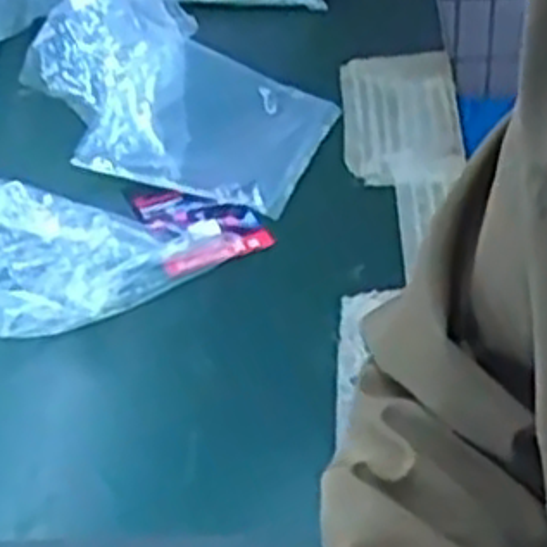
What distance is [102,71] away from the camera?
113.6 cm

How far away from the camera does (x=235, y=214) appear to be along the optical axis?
104.3 cm

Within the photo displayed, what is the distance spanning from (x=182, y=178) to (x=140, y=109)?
9.1cm

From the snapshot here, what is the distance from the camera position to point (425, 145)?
1087 mm

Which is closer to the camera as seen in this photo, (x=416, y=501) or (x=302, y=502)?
(x=416, y=501)

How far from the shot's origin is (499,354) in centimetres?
38.1

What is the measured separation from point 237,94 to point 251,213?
155 mm

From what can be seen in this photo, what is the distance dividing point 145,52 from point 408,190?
1.001ft

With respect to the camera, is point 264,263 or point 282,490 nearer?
point 282,490

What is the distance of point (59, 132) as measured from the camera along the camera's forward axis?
1124 millimetres

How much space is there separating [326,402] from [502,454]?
0.519 m

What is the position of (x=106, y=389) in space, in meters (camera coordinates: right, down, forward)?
(-0.133, 0.092, 0.911)

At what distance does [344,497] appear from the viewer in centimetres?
37.8

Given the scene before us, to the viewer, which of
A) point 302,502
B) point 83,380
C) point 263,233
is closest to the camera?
point 302,502

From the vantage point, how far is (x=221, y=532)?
0.820 m

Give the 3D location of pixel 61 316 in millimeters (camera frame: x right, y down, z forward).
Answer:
(-175, 36, 949)

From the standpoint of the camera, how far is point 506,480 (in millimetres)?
366

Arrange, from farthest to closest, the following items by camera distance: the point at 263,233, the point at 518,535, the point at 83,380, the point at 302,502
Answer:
1. the point at 263,233
2. the point at 83,380
3. the point at 302,502
4. the point at 518,535

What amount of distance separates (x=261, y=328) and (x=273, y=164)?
0.673 feet

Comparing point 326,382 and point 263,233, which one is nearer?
point 326,382

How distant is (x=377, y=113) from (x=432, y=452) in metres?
0.796

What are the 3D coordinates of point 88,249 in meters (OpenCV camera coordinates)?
(-0.154, -0.020, 0.957)

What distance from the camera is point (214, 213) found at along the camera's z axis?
1049 mm
